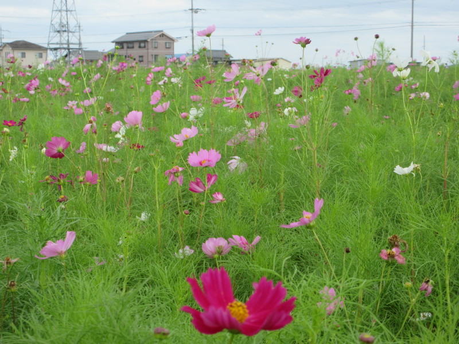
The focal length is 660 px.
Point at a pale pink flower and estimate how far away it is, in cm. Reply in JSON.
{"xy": [307, 215], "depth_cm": 99.2}
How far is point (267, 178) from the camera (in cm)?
106.3
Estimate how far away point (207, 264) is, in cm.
102.3
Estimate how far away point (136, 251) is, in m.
1.024
